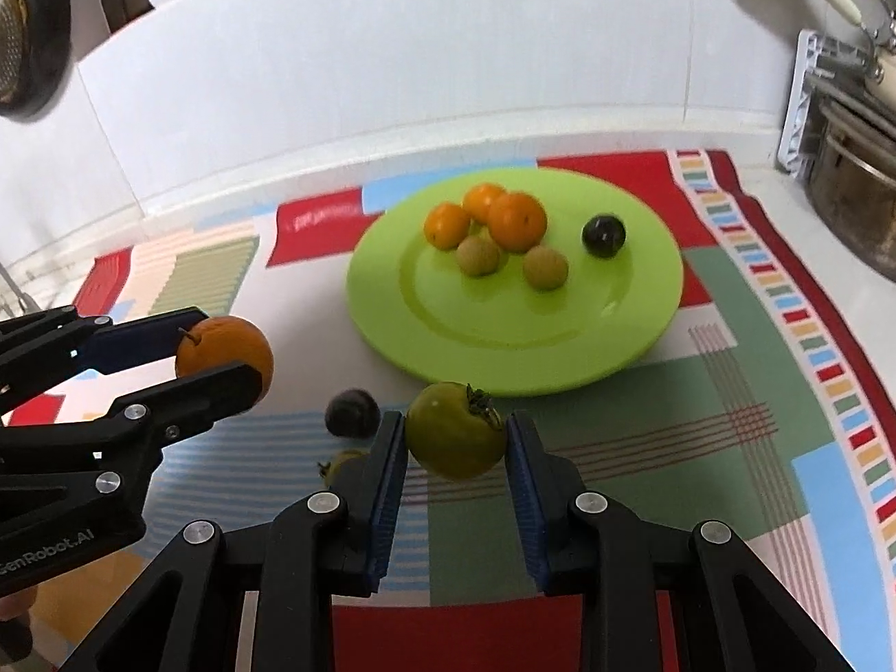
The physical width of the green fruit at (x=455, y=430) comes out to 1.0 in.
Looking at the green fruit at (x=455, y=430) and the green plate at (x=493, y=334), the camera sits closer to the green fruit.
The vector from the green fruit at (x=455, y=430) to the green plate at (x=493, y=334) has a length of 5.6 in.
